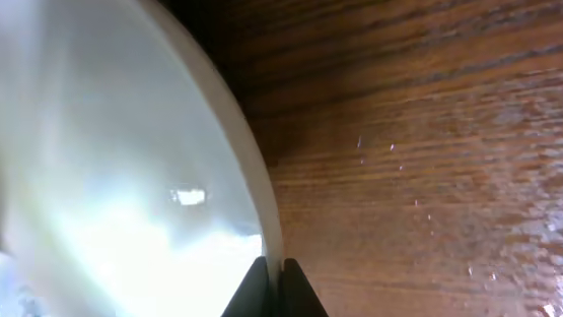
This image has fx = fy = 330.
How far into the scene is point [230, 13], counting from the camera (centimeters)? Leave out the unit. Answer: 11.5
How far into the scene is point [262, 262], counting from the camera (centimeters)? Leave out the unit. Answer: 8.8
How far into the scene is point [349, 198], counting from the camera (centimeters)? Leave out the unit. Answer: 12.2
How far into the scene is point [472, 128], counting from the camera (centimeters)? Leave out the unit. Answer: 9.8
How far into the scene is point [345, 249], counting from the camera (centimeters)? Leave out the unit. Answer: 13.0
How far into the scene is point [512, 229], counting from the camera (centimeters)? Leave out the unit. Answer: 10.4
